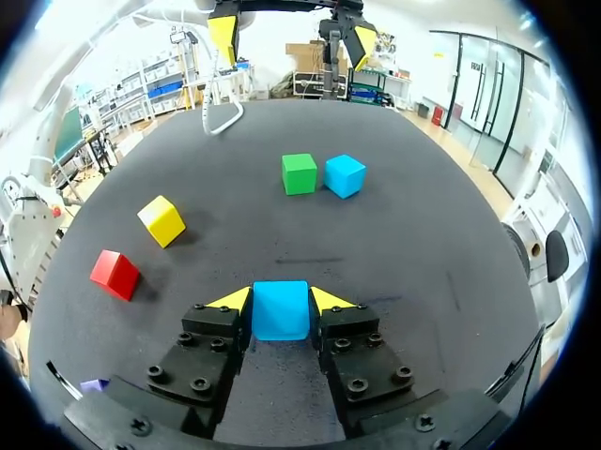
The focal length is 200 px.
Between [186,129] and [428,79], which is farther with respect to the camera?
[428,79]

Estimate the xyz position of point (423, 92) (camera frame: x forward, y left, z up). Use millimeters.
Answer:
(3028, -3120, 2871)

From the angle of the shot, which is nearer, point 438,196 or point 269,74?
point 438,196

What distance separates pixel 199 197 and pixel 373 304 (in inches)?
7.65

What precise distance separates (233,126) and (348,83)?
371.6cm

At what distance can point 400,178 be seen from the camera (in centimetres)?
22.3

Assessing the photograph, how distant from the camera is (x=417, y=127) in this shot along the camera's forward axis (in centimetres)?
37.7

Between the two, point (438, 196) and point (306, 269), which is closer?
point (306, 269)

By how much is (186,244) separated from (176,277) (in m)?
0.033

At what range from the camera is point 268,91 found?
129.96 inches

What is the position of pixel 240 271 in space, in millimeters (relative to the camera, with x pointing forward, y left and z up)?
(142, 35, -40)

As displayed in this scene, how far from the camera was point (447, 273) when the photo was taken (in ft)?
0.425

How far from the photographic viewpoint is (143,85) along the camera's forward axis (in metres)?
2.839

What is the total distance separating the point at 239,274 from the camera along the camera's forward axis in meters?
0.140

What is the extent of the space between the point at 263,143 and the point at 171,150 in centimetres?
16.8

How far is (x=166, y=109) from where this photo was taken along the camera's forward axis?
11.136ft

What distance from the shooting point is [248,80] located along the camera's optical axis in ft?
9.251

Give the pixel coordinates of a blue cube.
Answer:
(280, 312)
